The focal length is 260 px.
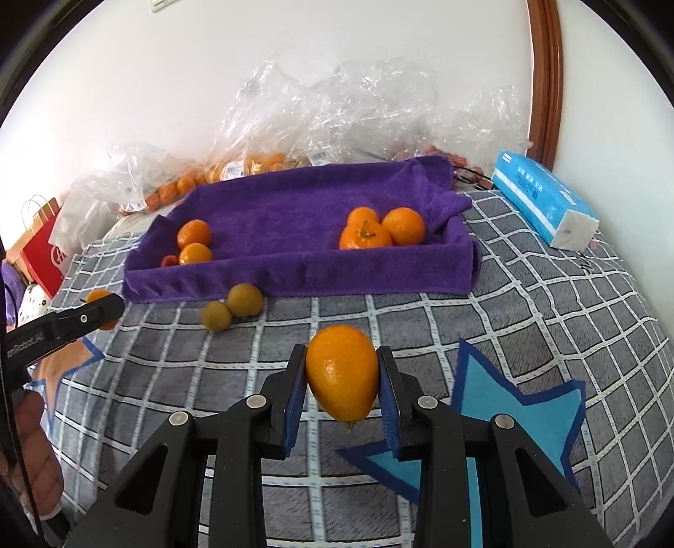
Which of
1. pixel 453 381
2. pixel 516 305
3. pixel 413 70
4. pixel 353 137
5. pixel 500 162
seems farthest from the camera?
pixel 353 137

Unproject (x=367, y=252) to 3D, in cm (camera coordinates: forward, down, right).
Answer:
(18.5, -2.5, 1.8)

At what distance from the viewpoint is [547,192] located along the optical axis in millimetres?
210

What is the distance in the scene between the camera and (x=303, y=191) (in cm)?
33.8

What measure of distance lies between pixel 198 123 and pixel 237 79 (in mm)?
129

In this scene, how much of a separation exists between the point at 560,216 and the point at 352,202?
24.5cm

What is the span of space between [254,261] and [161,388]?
12.1 cm

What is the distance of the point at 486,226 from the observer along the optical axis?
26.1 centimetres

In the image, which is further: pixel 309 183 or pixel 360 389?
pixel 309 183

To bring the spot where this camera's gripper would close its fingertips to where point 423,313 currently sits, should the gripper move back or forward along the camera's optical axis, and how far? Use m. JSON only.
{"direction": "forward", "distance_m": 0.053}

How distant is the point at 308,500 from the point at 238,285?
0.155 meters

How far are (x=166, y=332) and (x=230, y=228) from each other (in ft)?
0.502

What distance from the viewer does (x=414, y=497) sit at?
0.304 ft

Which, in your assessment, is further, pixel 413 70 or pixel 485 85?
pixel 485 85

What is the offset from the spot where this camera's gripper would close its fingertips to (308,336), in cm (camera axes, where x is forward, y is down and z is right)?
(4.8, -0.2, -2.4)

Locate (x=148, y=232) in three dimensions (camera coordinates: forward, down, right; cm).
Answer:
(23.9, -6.4, -22.8)

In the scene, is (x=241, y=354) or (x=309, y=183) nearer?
(x=241, y=354)

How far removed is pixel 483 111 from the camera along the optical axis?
0.334 metres

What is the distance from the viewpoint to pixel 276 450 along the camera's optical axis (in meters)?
0.062

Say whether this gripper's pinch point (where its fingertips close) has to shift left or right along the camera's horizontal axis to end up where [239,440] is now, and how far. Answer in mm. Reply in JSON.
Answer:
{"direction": "left", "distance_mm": 29}

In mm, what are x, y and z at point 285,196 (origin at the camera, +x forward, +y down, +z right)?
(335, -125, -78)

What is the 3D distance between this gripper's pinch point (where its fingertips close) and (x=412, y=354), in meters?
0.056

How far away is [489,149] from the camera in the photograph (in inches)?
14.48

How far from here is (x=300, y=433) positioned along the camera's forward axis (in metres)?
0.125

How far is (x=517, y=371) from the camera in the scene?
13.8 centimetres

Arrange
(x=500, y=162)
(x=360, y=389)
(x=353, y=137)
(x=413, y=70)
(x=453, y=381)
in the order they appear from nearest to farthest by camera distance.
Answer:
(x=360, y=389)
(x=453, y=381)
(x=413, y=70)
(x=500, y=162)
(x=353, y=137)

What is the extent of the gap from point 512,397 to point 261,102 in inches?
20.06
